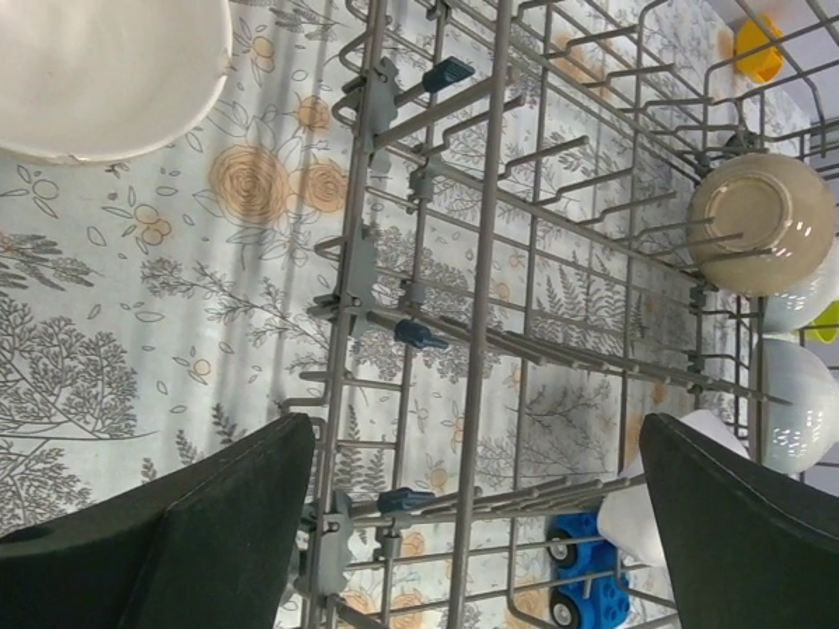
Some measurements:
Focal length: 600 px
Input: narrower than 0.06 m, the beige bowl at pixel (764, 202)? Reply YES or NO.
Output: NO.
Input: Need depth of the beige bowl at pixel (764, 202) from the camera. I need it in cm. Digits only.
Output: 43.7
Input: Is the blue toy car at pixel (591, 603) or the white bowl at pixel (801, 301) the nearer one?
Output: blue toy car
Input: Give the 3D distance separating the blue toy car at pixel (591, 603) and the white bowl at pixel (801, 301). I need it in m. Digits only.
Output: 0.298
